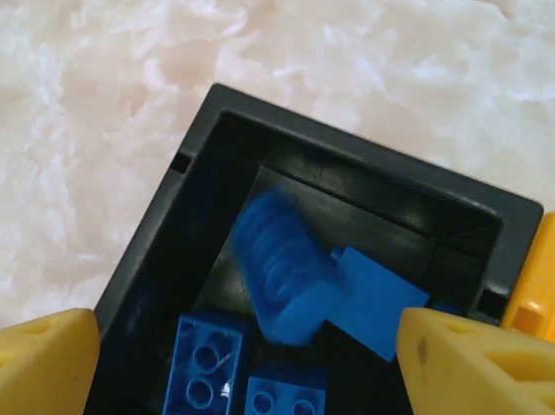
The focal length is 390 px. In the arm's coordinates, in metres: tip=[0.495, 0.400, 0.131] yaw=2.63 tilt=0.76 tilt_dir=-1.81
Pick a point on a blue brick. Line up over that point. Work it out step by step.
Blue brick: pixel (375, 300)
Spot straight below the gripper: (285, 313)
Error right in the picture ≈ 0.035 m
Error up in the picture ≈ 0.005 m
Picture right, in the arm's axes = (cos(yaw), sin(yaw)) = (cos(2.63), sin(2.63)) = (-0.872, 0.490)
Picture up, in the arm's axes = (-sin(yaw), cos(yaw)) = (-0.490, -0.872)
Move = error right × picture right + error up × picture up = 0.035 × (-0.872, 0.490) + 0.005 × (-0.490, -0.872) = (-0.033, 0.013) m
Goal = tip + move = (0.495, 0.400) + (-0.033, 0.013) = (0.462, 0.413) m
Length of the move = √((-0.033)² + 0.013²) = 0.035 m
Lined up to begin with (within 0.02 m)? 0.035 ≥ 0.02, so no
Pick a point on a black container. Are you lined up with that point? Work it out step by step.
Black container: pixel (456, 235)
Spot straight below the gripper: (285, 313)
Error right in the picture ≈ 0.070 m
Error up in the picture ≈ 0.030 m
Picture right, in the arm's axes = (cos(yaw), sin(yaw)) = (cos(2.63), sin(2.63)) = (-0.872, 0.490)
Picture up, in the arm's axes = (-sin(yaw), cos(yaw)) = (-0.490, -0.872)
Move = error right × picture right + error up × picture up = 0.070 × (-0.872, 0.490) + 0.030 × (-0.490, -0.872) = (-0.076, 0.008) m
Goal = tip + move = (0.495, 0.400) + (-0.076, 0.008) = (0.419, 0.408) m
Length of the move = √((-0.076)² + 0.008²) = 0.076 m
Lined up (within 0.02 m)? 0.076 ≥ 0.02, so no
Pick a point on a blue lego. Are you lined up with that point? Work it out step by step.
Blue lego: pixel (281, 389)
Spot straight below the gripper: (285, 313)
Error right in the picture ≈ -0.005 m
Error up in the picture ≈ -0.030 m
Picture right, in the arm's axes = (cos(yaw), sin(yaw)) = (cos(2.63), sin(2.63)) = (-0.872, 0.490)
Picture up, in the arm's axes = (-sin(yaw), cos(yaw)) = (-0.490, -0.872)
Move = error right × picture right + error up × picture up = -0.005 × (-0.872, 0.490) + (-0.030) × (-0.490, -0.872) = (0.019, 0.024) m
Goal = tip + move = (0.495, 0.400) + (0.019, 0.024) = (0.514, 0.424) m
Length of the move = √(0.019² + 0.024²) = 0.031 m
Lined up (within 0.02 m)? 0.031 ≥ 0.02, so no
